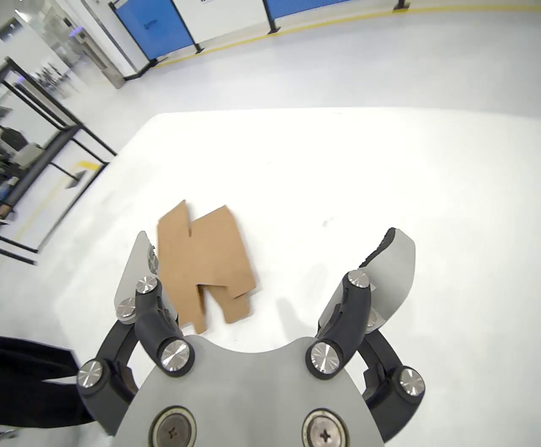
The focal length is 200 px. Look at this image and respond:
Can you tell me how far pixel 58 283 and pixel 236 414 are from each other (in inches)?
22.58

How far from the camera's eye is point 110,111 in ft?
9.57

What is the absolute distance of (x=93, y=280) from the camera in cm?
38.5

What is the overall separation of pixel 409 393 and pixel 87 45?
447.4 centimetres

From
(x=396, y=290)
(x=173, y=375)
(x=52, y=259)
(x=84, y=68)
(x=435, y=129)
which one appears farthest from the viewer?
(x=84, y=68)

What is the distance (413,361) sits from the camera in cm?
16.7

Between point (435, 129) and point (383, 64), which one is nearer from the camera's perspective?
point (435, 129)

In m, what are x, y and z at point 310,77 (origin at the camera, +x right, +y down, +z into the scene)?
(0.453, -1.196, 1.673)

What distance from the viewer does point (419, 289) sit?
0.629 ft

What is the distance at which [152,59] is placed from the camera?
3246mm

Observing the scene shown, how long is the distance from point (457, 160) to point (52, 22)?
4789 millimetres

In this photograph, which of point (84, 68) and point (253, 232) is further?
point (84, 68)

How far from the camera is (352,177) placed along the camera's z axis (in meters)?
0.29

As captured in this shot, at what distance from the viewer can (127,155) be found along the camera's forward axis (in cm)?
60.1

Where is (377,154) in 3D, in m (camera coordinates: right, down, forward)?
(0.175, -0.093, 0.288)

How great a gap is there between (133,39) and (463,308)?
14.802ft

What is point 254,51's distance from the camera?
2.36 metres

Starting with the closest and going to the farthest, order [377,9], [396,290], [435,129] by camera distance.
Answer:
[396,290] < [435,129] < [377,9]

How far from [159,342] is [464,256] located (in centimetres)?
27.3

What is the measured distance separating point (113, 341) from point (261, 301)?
190 millimetres

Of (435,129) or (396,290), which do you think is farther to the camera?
(435,129)

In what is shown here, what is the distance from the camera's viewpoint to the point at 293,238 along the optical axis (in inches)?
10.85

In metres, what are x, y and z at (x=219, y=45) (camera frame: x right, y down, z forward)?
(-0.558, -2.504, 2.846)
